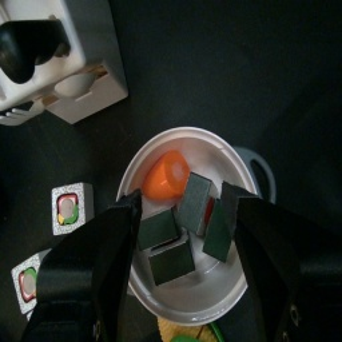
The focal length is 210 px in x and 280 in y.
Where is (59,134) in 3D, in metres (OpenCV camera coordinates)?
(-0.143, -0.034, 0.265)

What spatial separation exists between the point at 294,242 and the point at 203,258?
0.499ft

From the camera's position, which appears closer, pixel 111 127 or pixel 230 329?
pixel 230 329

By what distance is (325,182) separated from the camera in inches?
8.59

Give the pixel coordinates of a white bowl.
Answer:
(202, 150)

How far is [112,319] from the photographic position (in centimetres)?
9.8

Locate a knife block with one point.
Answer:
(104, 36)

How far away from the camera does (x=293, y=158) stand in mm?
225

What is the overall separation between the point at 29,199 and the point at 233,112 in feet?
0.856

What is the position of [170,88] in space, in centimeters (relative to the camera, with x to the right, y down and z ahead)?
(-0.2, -7.3, 25.1)

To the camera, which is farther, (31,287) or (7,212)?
(7,212)

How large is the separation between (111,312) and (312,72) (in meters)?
0.262

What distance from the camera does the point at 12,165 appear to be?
0.886 ft

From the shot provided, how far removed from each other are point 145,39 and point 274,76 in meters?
0.159

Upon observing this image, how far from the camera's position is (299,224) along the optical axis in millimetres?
86

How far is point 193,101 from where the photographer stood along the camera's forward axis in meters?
0.246

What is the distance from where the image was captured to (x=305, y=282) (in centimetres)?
7.1

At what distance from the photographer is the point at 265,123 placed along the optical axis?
9.14 inches
